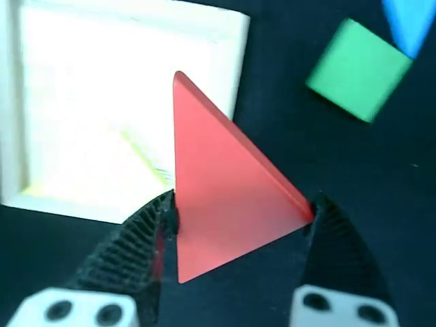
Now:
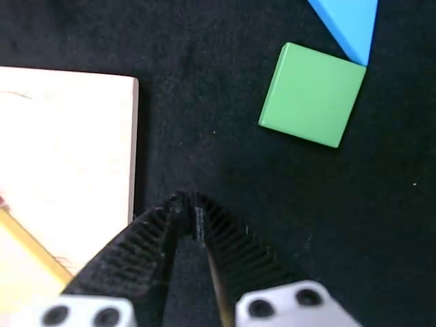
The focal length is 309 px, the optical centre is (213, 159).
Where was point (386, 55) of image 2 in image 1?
[427, 52]
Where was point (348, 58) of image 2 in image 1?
[397, 48]
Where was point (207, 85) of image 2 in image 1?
[276, 43]
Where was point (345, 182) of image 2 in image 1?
[363, 150]
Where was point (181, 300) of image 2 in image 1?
hidden
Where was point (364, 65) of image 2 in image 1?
[412, 58]
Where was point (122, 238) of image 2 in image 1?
on the gripper
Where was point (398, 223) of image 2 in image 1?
[393, 191]
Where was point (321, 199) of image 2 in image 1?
[340, 160]
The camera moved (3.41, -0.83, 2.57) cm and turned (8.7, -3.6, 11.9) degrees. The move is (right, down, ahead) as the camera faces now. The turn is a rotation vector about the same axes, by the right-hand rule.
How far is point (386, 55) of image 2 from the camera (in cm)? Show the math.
Same point in image 1: (427, 52)
Lens distortion: small
With the camera's turn undone = (427, 52) rotated by (-8.7, 3.6, -11.9) degrees = (423, 56)
Parallax in x = 423 − 386 = 37 px
Pixels from centre = 423 − 213 = 210 px
Depth = (focal length × move right − pixels from centre × move ahead) ÷ parallax = (309 × 3.41 − 210 × 2.57) ÷ 37 = (1053.69 − 539.7) ÷ 37 = 513.99 ÷ 37 = 13.9 cm
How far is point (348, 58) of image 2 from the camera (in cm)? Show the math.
Same point in image 1: (397, 48)
Lens distortion: small
With the camera's turn undone = (397, 48) rotated by (-8.7, 3.6, -11.9) degrees = (392, 59)
Parallax in x = 392 − 348 = 44 px
Pixels from centre = 392 − 213 = 179 px
Depth = (focal length × move right − pixels from centre × move ahead) ÷ parallax = (309 × 3.41 − 179 × 2.57) ÷ 44 = (1053.69 − 460.03) ÷ 44 = 593.66 ÷ 44 = 13.5 cm
